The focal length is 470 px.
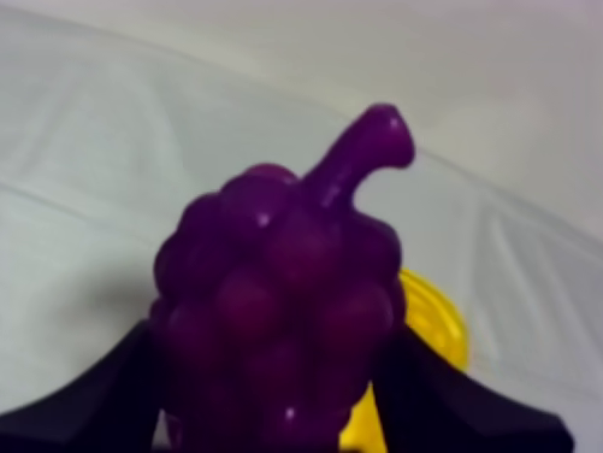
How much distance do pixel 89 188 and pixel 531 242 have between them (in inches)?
17.96

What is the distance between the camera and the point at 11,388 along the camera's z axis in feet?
0.992

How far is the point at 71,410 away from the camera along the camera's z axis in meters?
0.072

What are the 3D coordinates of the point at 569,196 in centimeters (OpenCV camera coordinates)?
(31.5, -3.5, 48.4)

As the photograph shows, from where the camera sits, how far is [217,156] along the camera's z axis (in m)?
0.417

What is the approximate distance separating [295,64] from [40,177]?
0.859 ft

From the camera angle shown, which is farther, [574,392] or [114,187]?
[574,392]

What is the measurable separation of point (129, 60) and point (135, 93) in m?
0.042

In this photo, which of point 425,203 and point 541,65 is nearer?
point 541,65

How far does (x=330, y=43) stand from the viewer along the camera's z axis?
1.349 feet

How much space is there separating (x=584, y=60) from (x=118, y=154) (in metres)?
0.430

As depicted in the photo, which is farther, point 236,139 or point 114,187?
point 236,139

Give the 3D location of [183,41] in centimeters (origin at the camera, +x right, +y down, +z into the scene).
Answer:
(-11.8, -18.8, 43.8)

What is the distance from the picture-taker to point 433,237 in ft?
1.469

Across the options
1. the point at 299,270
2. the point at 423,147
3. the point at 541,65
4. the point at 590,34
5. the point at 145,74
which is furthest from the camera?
the point at 423,147

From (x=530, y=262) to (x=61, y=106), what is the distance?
509mm

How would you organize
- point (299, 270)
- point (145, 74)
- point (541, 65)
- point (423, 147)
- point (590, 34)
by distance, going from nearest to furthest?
point (299, 270)
point (590, 34)
point (541, 65)
point (145, 74)
point (423, 147)

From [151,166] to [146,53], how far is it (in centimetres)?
13.0

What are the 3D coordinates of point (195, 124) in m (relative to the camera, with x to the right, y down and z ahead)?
(-0.098, -0.095, 0.422)

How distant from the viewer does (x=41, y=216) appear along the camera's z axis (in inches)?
13.97

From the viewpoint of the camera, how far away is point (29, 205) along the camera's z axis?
0.354 m

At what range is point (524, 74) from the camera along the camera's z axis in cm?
38.1

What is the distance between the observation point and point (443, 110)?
0.439 metres
